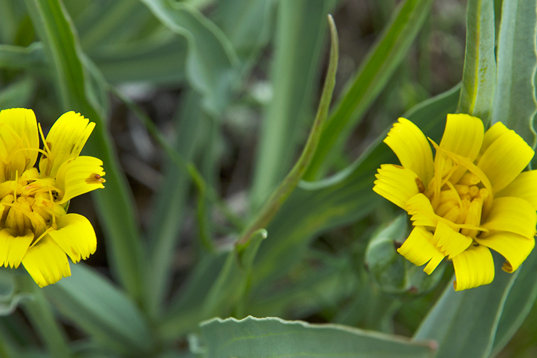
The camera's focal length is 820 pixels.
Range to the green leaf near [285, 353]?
about 16.7 cm

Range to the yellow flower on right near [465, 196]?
about 16.5 cm

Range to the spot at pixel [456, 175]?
about 16.8 cm

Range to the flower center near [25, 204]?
about 15.7 cm

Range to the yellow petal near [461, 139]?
about 16.2 cm

